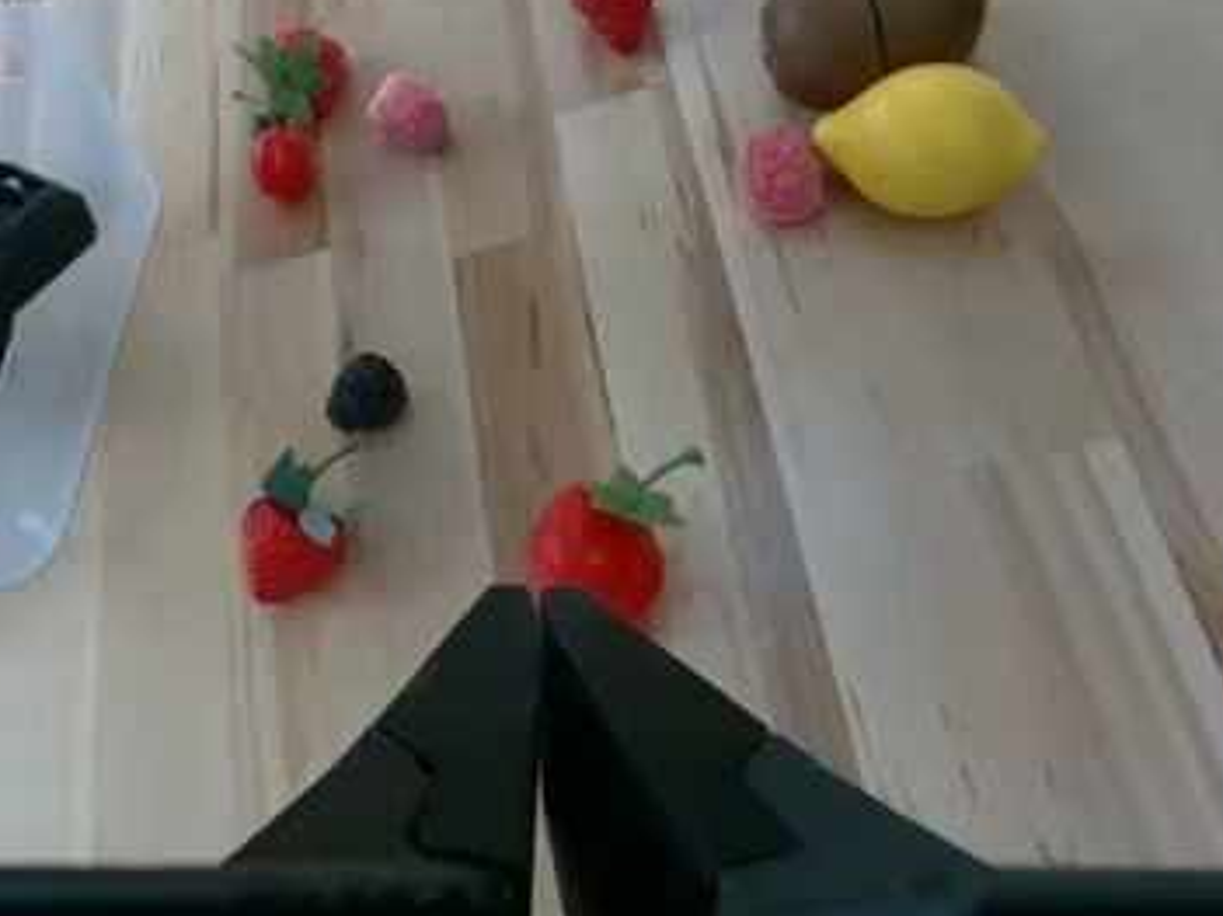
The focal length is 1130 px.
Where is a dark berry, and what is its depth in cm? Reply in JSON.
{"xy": [367, 391], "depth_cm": 35.0}
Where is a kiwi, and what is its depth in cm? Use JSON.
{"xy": [872, 8], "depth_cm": 32.8}
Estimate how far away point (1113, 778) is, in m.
0.26
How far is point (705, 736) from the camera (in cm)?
7.4
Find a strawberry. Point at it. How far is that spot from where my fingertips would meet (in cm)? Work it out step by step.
Where the fingertips would meet: at (556, 647), depth ≈ 11.0 cm
Strawberry: at (290, 531), depth ≈ 33.5 cm
Ahead = object depth - fingertip depth = 33.5 - 11.0 = 22.5 cm
Right of the fingertips ≈ -5.8 cm
Down from the fingertips ≈ 0.5 cm
Total distance = √(ahead² + right² + down²) = √(22.5² + (-5.8)² + 0.5²) = 23.2 cm
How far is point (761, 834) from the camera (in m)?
0.06
